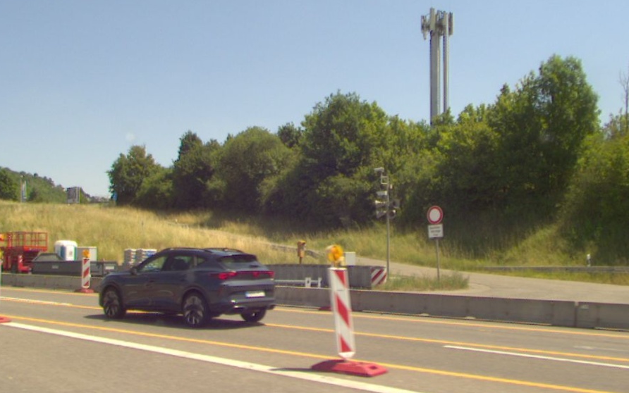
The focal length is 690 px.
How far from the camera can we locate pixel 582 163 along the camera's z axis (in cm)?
4262

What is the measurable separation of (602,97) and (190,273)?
36.3 metres

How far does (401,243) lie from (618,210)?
14.1 m

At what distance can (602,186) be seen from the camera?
131 feet

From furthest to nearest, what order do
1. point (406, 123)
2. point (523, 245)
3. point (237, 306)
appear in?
point (406, 123) → point (523, 245) → point (237, 306)

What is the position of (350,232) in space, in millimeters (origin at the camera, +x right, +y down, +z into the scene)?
(2657, 2667, 52888)

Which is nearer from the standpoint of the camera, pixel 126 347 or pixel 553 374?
pixel 553 374

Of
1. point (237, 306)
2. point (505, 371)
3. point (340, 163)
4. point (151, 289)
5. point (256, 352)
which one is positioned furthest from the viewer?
point (340, 163)

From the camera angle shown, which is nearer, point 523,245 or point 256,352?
point 256,352

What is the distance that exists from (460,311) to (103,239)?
4275cm

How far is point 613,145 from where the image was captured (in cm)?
4278

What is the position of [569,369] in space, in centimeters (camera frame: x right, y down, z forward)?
(328, 215, 896)

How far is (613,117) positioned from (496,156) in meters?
9.74

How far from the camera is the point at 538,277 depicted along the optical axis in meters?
36.0

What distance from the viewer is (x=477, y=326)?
14.6 metres

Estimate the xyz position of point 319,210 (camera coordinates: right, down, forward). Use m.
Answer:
(0.40, 1.17, 57.69)

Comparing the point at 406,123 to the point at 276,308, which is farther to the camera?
the point at 406,123

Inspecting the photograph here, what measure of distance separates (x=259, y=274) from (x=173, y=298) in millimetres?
2094

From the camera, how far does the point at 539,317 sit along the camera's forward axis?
1518 cm

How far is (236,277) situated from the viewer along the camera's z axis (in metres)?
12.8

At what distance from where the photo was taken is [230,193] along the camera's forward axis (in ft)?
251

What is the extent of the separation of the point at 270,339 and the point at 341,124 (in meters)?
47.7

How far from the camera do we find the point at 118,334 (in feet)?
39.1
